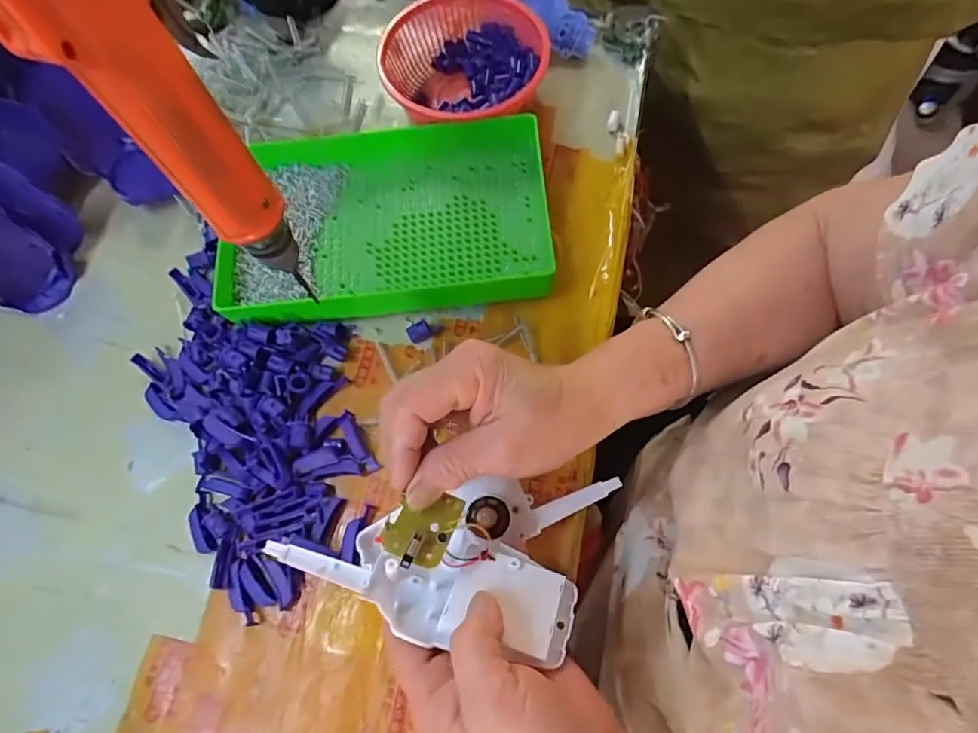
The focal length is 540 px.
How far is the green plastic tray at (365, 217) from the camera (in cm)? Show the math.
Opposite edges: (218, 244), (548, 206)
Real span ≈ 25.6 cm
Apparent span = √((548 - 218)² + (244 - 206)²) = 332 px
Depth = focal length · real span / apparent span = 540 · 25.6 / 332 = 41.6 cm
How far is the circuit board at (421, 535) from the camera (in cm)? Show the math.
Opposite edges: (444, 494), (410, 566)
Real span ≈ 4.1 cm
Apparent span = √((444 - 410)² + (566 - 494)²) = 80 px
Depth = focal length · real span / apparent span = 540 · 4.1 / 80 = 27.7 cm
